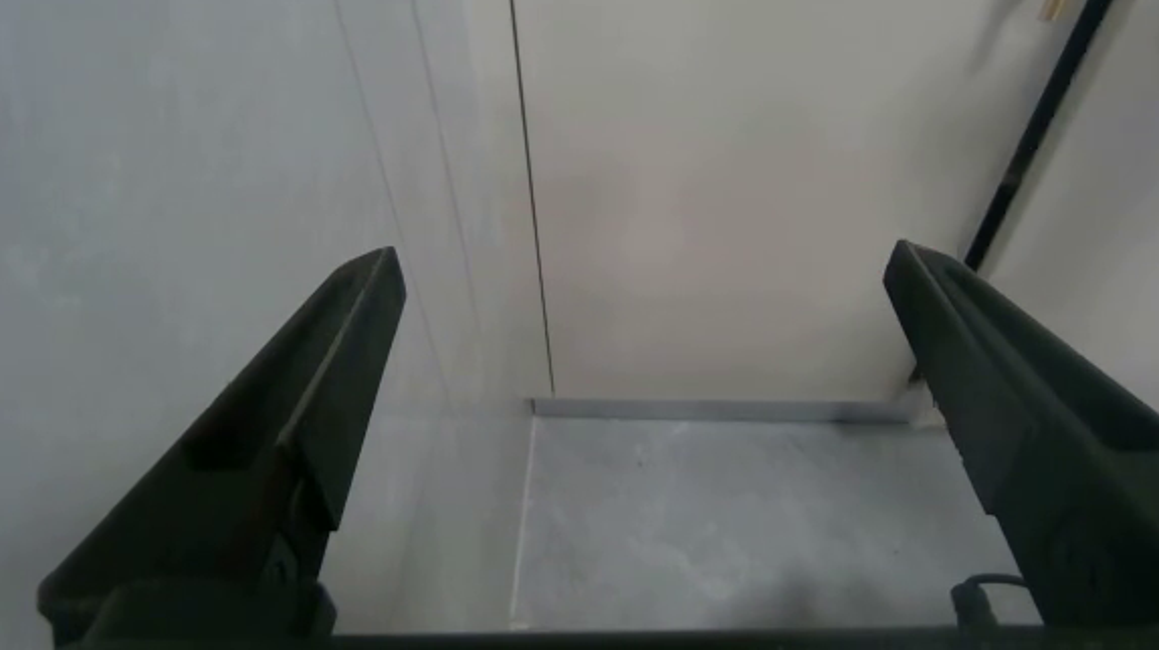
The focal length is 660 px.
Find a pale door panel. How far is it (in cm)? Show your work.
Location: (766, 164)
Edge pixels: (534, 161), (1006, 161)
Size in the image = 1006 − 534 = 472 px
True size ≈ 38.1 cm
Distance from the camera = focal length × true size / size in the image = 660 × 38.1 / 472 = 53.3 cm
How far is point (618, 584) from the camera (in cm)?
71.8
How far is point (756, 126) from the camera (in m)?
0.503
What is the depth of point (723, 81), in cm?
47.8
